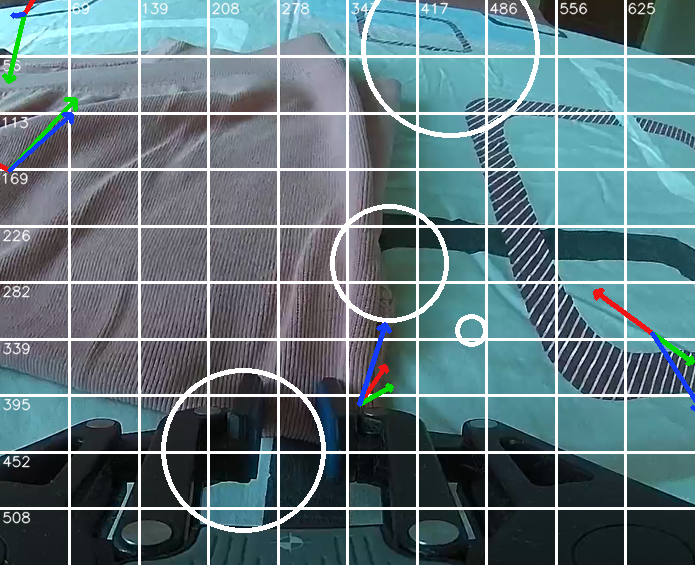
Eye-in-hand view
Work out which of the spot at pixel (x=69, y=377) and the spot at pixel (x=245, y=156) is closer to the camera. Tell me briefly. The closer one is the spot at pixel (x=69, y=377).
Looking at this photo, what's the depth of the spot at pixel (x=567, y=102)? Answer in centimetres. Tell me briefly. The depth is 35.5 centimeters.
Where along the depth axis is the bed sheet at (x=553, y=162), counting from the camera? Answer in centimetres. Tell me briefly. The depth is 28.7 centimeters.
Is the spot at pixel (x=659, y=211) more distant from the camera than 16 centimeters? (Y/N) Y.
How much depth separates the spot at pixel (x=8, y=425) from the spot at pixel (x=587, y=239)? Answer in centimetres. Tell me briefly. 10.9 centimeters, approximately.
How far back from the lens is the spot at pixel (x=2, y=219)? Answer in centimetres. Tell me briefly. Around 18.5 centimeters.
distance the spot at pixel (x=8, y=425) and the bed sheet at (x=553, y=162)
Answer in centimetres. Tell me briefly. About 31.6 centimeters apart.
